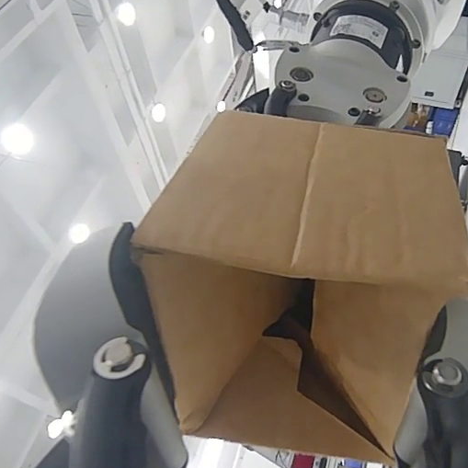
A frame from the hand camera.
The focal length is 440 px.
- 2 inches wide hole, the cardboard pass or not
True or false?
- false
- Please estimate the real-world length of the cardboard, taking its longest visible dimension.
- approximately 4.4 inches
